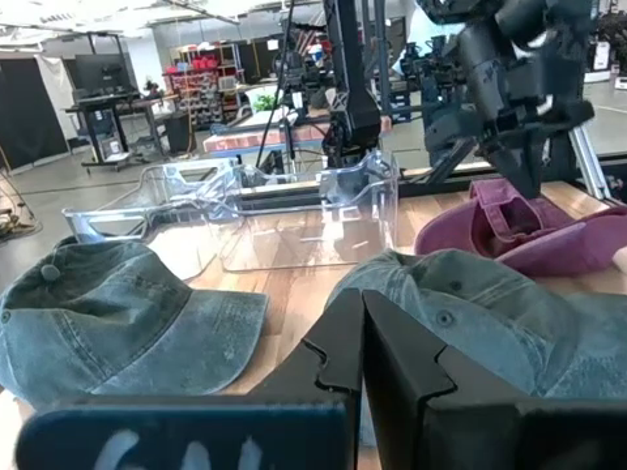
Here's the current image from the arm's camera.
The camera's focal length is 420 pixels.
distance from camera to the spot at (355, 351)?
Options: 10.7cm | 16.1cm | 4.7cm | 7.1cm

7.1cm

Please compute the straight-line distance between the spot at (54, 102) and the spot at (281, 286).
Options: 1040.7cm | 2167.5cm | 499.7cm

499.7cm

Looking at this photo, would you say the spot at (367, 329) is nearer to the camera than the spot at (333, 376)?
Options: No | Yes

No

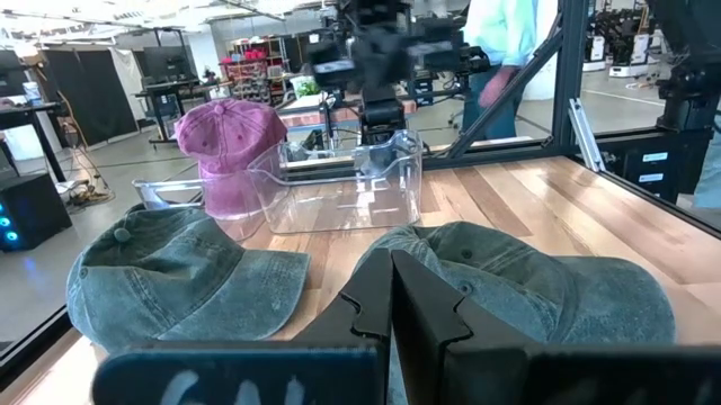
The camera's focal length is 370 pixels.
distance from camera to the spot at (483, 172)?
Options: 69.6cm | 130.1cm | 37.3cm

69.6cm

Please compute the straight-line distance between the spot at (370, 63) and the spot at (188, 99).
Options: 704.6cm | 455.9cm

455.9cm

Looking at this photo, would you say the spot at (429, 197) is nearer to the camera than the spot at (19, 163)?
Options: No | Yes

Yes

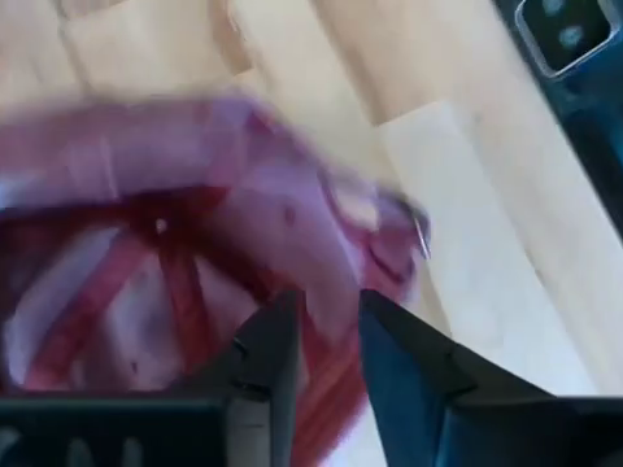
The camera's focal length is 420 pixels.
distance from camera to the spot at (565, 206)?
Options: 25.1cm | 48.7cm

25.1cm

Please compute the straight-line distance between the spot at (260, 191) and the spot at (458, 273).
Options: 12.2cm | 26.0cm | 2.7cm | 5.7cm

12.2cm

